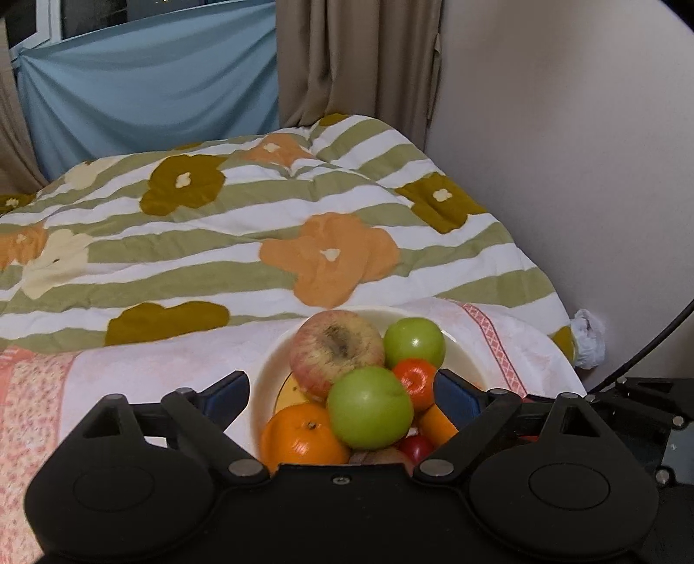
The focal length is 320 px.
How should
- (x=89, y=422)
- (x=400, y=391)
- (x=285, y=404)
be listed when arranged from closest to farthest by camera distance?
(x=89, y=422) → (x=400, y=391) → (x=285, y=404)

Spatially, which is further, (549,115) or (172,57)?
(172,57)

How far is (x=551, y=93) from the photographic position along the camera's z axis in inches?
24.18

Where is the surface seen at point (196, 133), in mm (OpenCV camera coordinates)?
(-614, -710, 1134)

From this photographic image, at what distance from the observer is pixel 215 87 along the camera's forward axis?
1025 mm

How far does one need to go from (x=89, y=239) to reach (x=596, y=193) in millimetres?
1289

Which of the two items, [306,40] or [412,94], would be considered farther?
[412,94]

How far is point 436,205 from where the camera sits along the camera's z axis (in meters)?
0.789

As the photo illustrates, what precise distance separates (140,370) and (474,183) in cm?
117.2

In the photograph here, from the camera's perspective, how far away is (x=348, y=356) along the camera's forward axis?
0.224m

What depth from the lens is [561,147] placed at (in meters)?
0.658

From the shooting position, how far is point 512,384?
0.284 metres

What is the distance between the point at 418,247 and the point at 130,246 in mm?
649

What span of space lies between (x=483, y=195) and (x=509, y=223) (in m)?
0.157

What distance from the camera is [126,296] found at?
55.9 cm

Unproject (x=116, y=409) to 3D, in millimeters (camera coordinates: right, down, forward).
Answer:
(-69, 33, 77)

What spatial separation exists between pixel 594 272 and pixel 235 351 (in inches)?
34.28

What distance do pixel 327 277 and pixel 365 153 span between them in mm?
522

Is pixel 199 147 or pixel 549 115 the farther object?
pixel 199 147

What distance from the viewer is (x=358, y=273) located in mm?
624

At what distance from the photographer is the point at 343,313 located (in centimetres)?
24.3

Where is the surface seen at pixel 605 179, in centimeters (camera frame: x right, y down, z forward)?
(65.7, -30.4, 56.0)

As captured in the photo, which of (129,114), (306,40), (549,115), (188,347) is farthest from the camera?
(129,114)
